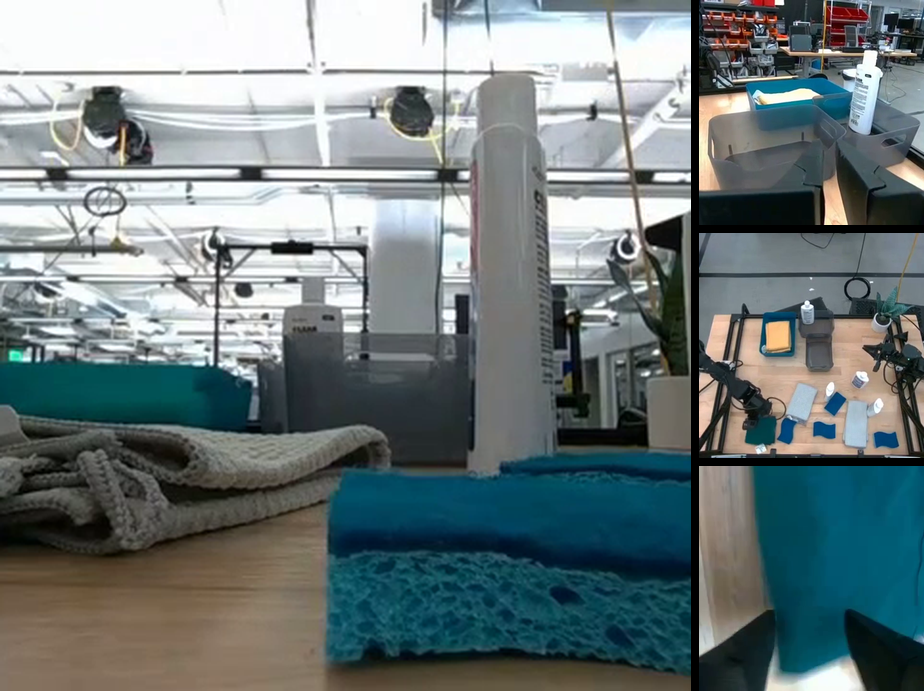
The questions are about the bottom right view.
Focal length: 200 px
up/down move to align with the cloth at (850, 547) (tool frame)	0.034 meters up
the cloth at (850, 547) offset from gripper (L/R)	0.025 meters to the right
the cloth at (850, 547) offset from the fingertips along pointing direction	0.018 meters
